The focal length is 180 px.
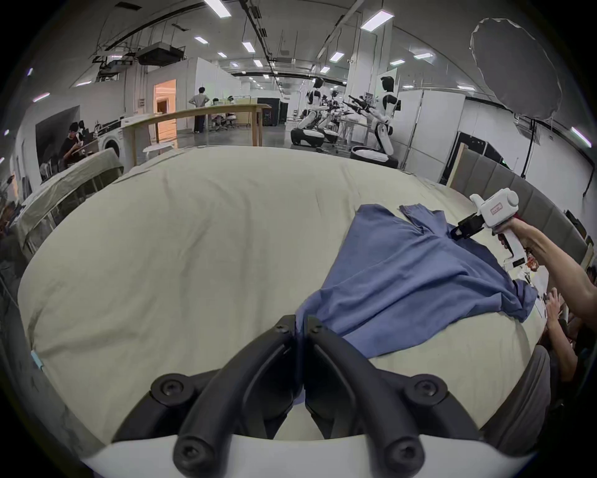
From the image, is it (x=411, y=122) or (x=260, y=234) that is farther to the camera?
(x=411, y=122)

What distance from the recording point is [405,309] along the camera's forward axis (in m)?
0.181

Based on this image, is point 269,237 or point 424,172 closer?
point 269,237

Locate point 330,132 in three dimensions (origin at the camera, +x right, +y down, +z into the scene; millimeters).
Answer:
(853, -2859, 4106)

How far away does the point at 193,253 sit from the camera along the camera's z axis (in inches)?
9.19

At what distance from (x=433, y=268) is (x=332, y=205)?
0.254m

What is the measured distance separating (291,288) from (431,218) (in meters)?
0.470

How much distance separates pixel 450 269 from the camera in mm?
227

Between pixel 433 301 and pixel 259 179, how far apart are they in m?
0.487

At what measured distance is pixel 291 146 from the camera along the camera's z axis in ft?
11.289

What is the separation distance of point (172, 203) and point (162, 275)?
0.221m

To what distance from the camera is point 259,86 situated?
5374mm

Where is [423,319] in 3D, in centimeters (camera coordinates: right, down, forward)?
(15.0, 9.6, 16.4)

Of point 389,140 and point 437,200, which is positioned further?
point 389,140

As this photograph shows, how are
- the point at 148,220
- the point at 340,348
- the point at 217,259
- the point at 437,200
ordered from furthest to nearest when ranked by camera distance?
the point at 437,200
the point at 148,220
the point at 217,259
the point at 340,348

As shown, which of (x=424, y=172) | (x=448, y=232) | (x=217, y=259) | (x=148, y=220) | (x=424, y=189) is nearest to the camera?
(x=217, y=259)

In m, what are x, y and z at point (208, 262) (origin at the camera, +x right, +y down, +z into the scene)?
(-0.125, 0.032, 0.224)

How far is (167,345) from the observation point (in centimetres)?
12.8

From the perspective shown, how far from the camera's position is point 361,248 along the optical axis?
0.907 ft

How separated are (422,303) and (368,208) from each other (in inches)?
10.02

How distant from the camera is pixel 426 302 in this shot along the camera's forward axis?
18.4 centimetres

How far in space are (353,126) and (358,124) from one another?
0.391 metres

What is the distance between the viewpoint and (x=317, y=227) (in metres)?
0.320
